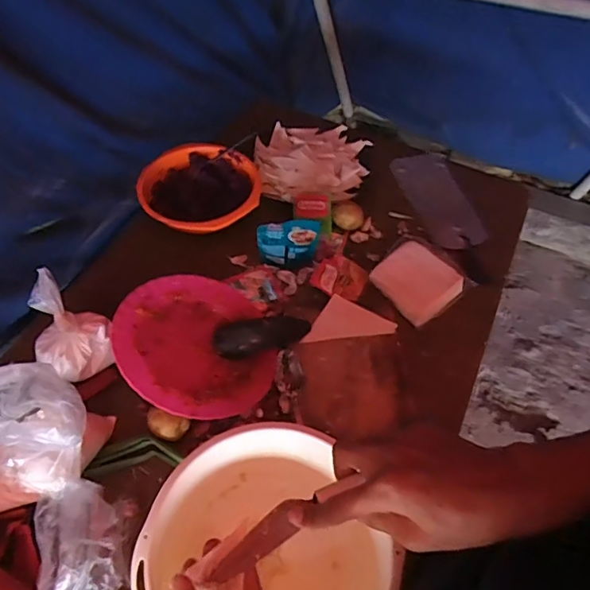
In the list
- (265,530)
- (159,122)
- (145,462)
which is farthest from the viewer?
(159,122)

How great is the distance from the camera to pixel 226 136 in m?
1.353

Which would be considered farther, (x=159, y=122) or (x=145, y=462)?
(x=159, y=122)

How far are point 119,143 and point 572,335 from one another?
1544mm

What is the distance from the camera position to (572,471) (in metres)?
0.333

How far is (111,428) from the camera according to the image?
65.0 centimetres

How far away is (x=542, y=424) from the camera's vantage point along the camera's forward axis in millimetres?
1527

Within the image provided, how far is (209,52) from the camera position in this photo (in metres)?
1.266

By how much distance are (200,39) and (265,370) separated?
907 mm

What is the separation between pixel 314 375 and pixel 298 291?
0.145 m

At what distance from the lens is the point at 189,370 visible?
685mm

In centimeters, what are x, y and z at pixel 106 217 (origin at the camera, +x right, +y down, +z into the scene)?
(-42.0, -17.3, 114.5)

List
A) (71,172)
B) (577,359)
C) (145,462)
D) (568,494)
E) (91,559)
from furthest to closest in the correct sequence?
1. (577,359)
2. (71,172)
3. (145,462)
4. (91,559)
5. (568,494)

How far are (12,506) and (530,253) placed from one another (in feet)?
6.249

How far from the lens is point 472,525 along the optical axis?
326 mm

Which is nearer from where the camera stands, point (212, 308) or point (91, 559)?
point (91, 559)

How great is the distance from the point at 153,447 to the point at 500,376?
1.286 m

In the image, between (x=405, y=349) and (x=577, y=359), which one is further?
(x=577, y=359)

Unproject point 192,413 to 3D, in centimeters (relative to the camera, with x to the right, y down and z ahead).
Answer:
(-12.6, 14.5, 62.5)

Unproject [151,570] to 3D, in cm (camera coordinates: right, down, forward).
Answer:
(-13.7, 26.3, 48.9)

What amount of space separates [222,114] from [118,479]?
97.1cm

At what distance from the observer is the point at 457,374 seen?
0.740 meters

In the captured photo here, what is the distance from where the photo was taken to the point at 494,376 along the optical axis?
63.72 inches
